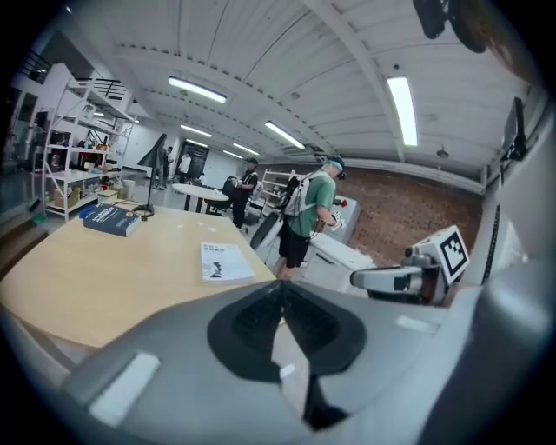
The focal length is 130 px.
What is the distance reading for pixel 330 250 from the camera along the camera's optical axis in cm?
117.0

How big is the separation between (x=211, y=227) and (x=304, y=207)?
74.2cm

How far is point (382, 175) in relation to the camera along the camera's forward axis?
8.329ft

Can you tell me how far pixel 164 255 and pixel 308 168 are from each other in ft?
15.37

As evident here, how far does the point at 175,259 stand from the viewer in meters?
0.41

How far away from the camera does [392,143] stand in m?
1.93

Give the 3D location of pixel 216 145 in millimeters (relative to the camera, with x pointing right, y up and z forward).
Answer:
(-2782, 3193, 5166)

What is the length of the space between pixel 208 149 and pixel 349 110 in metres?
5.93

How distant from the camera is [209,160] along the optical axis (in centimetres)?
533.5

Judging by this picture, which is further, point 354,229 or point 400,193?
point 354,229

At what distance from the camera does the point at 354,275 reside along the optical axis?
6.64 inches

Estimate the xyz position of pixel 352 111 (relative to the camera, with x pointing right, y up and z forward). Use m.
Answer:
(1.241, 1.772, 1.689)

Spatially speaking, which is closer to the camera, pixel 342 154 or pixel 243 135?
pixel 342 154

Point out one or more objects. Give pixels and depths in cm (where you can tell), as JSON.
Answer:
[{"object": "blue book", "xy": [110, 219]}, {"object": "white book", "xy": [226, 262], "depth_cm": 48.9}]

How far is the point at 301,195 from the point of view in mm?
1090

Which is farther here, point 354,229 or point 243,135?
point 243,135

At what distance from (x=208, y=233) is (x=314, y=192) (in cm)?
86.3

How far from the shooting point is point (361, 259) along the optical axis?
1.19 m
